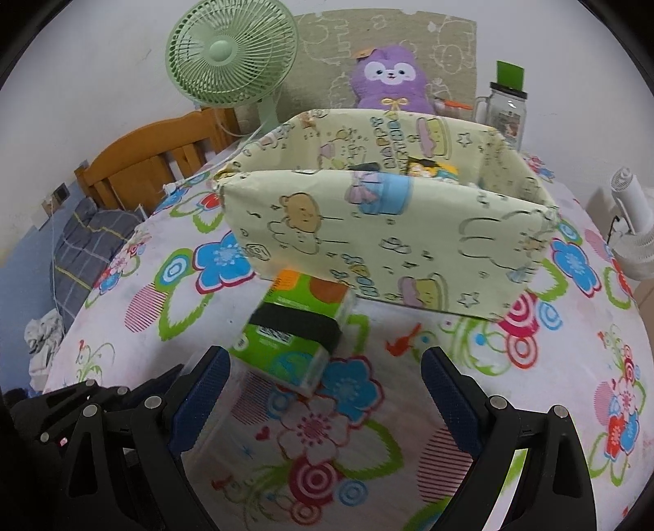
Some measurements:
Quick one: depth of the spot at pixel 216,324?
Its depth is about 18.1 cm.
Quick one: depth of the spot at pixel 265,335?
Its depth is about 14.1 cm.
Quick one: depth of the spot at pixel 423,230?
Its depth is about 11.0 cm.
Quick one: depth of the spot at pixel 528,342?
Its depth is about 13.4 cm.
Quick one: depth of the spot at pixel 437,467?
Its depth is about 9.9 cm.
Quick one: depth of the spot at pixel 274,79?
Its depth is about 28.7 cm.
